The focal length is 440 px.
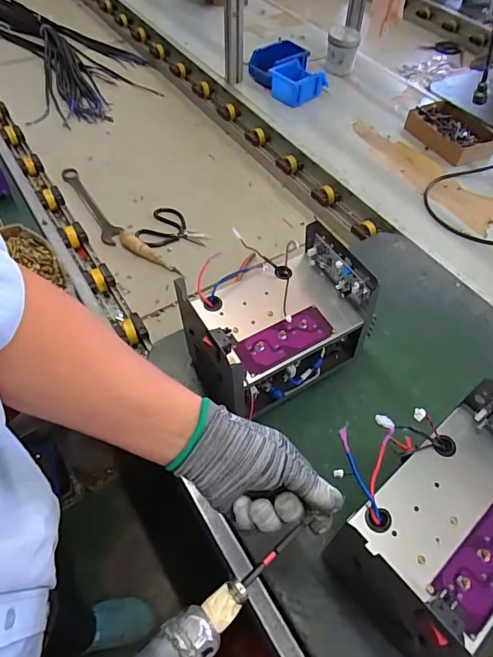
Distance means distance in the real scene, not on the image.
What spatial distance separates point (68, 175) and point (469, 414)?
3.400 ft

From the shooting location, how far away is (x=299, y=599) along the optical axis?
1.733ft

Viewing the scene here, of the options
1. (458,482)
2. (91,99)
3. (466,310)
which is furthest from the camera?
(91,99)

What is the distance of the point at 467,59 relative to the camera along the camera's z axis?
5.579 ft

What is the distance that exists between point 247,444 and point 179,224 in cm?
74.9

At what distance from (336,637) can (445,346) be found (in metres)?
0.461

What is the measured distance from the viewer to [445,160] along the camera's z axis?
108.1cm

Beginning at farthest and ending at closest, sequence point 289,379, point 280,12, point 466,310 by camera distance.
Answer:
point 280,12
point 466,310
point 289,379

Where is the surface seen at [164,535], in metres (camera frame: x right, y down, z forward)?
(-0.234, 0.602, 1.313)

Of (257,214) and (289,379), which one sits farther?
(257,214)

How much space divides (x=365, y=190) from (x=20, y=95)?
3.597 ft

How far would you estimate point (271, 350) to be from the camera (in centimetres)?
57.4

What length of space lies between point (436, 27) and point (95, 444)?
2124mm

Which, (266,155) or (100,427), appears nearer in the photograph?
(100,427)

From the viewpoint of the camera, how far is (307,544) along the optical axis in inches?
21.61

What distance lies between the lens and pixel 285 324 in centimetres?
59.4

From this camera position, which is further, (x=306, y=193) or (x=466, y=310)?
(x=306, y=193)

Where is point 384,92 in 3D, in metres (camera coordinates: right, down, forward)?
(0.425, -0.722, 1.301)

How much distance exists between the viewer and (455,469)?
48.3 centimetres

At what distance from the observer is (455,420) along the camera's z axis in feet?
1.727

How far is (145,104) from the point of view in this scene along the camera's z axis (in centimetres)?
136.3

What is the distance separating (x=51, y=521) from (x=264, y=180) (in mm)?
983

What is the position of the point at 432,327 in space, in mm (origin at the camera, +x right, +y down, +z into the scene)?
(334, -3, 764)
